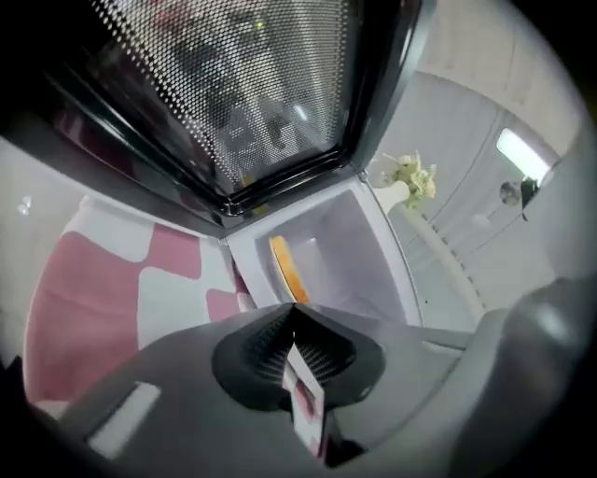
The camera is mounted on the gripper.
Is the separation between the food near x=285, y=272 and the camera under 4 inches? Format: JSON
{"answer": false}
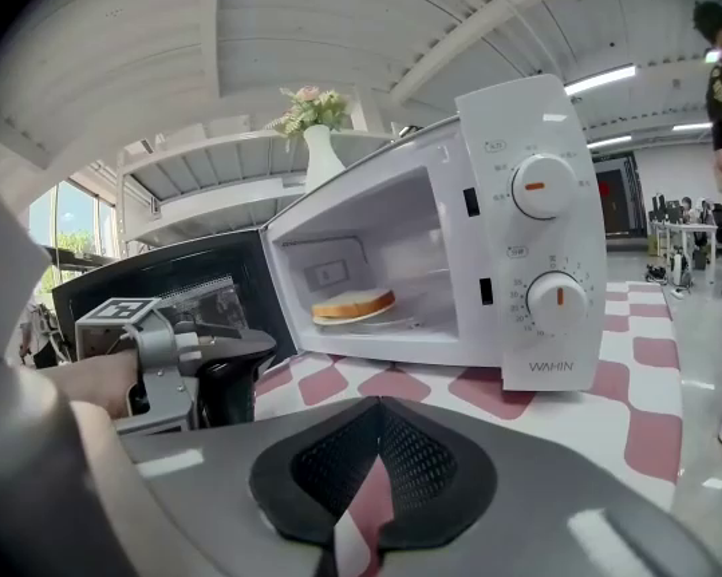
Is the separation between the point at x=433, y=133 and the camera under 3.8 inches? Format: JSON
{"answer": false}
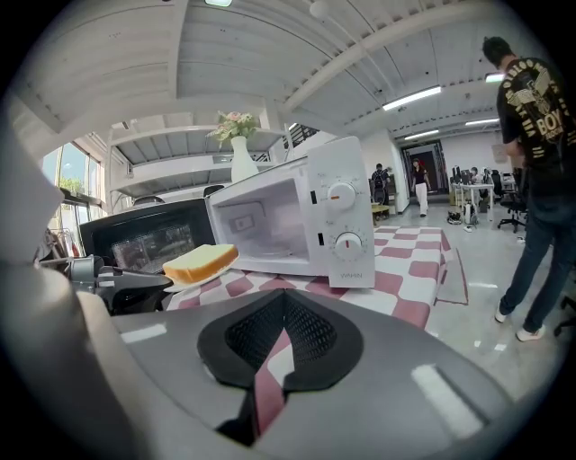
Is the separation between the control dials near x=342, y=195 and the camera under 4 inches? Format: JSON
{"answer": false}
